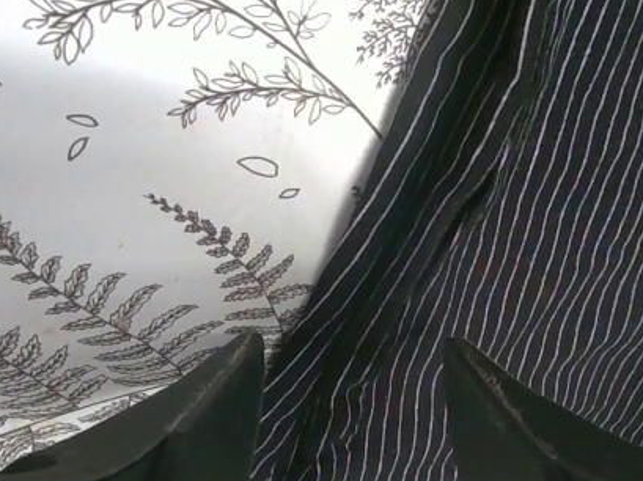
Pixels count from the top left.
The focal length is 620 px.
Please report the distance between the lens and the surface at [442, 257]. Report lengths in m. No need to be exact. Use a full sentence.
From where the picture was taken, the surface at [442, 257] is about 0.15 m away.
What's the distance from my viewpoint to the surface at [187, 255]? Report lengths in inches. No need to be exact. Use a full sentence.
The surface at [187, 255] appears at a camera distance of 5 in.
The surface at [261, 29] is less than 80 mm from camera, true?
no
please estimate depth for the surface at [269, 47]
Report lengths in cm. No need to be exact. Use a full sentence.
From where the picture was taken, the surface at [269, 47] is about 12 cm away.
